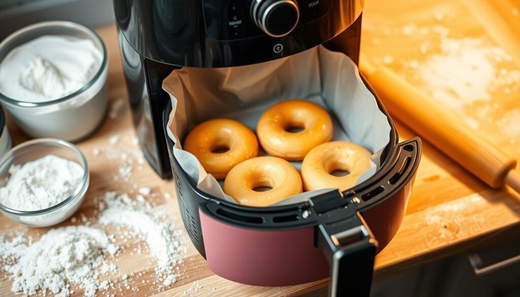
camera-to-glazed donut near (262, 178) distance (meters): 0.93
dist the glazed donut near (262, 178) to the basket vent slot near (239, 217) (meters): 0.14
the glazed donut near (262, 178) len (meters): 0.08
